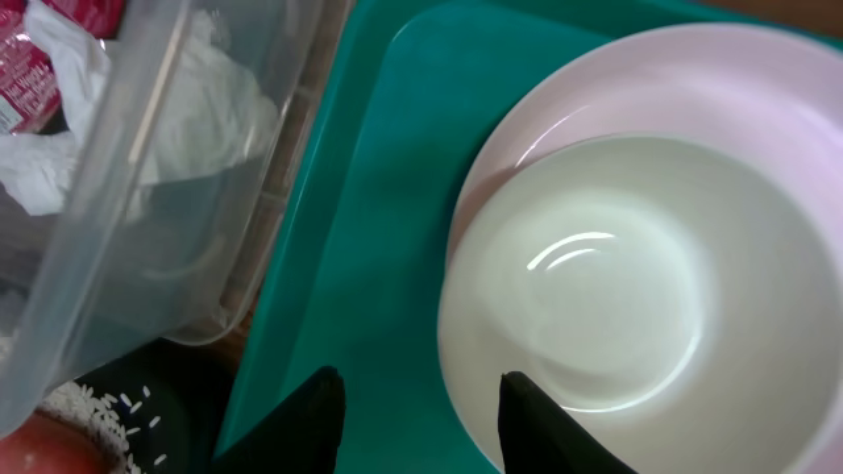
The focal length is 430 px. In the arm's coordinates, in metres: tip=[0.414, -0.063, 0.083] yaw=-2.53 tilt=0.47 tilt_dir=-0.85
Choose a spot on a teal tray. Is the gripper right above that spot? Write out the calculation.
Teal tray: at (440, 61)
Going straight down, the gripper lands at: (430, 319)
Gap right in the picture ~ 0.003 m
Gap up in the picture ~ 0.110 m
Picture right, in the arm's axes = (cos(yaw), sin(yaw)) = (cos(-2.53), sin(-2.53)) = (-0.819, -0.574)
Picture up, in the arm's axes = (-sin(yaw), cos(yaw)) = (0.574, -0.819)
Move = gap right * picture right + gap up * picture up = 0.003 * (-0.819, -0.574) + 0.110 * (0.574, -0.819) = (0.061, -0.092) m
Target = tip + move = (0.414, -0.063) + (0.061, -0.092) = (0.475, -0.155) m
Distance to move = sqrt(0.061**2 + (-0.092)**2) = 0.110 m
Lined up (within 0.02 m)? 0.110 >= 0.02, so no
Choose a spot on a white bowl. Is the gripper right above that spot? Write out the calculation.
White bowl: at (642, 283)
Going straight down, the gripper lands at: (430, 319)
Gap right in the picture ~ 0.086 m
Gap up in the picture ~ 0.017 m
Picture right, in the arm's axes = (cos(yaw), sin(yaw)) = (cos(-2.53), sin(-2.53)) = (-0.819, -0.574)
Picture up, in the arm's axes = (-sin(yaw), cos(yaw)) = (0.574, -0.819)
Move = gap right * picture right + gap up * picture up = 0.086 * (-0.819, -0.574) + 0.017 * (0.574, -0.819) = (-0.061, -0.063) m
Target = tip + move = (0.414, -0.063) + (-0.061, -0.063) = (0.353, -0.126) m
Distance to move = sqrt((-0.061)**2 + (-0.063)**2) = 0.088 m
Lined up (within 0.02 m)? 0.088 >= 0.02, so no
